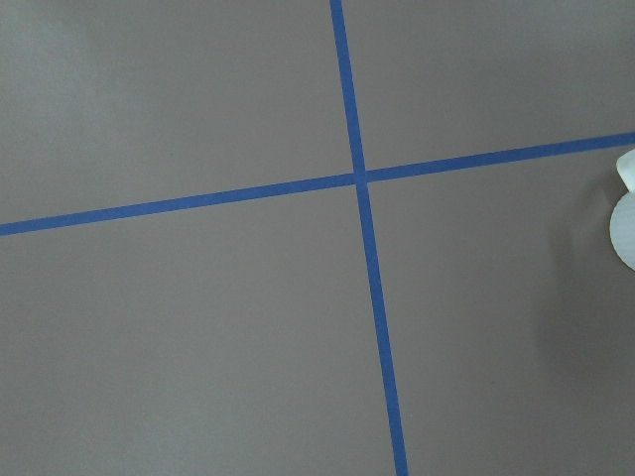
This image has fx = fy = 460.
Camera distance of the point at (290, 299)? 0.390 m.
I need to know: is the point at (134, 143) over 0.71 m from the camera? No.
How far does the point at (464, 454) lie from the point of view of this shot? 0.377 m.
Checking: how far is the point at (264, 176) from my camera right now? 0.396 m.
Where along the depth axis is the point at (199, 457), counting from the camera? 0.389 m.
Range to the point at (319, 359)? 0.387 m.
Let me know the depth of the point at (412, 214). 0.387 m.
Could you work out the distance between the point at (412, 214) and the point at (290, 299)? 0.125 m.
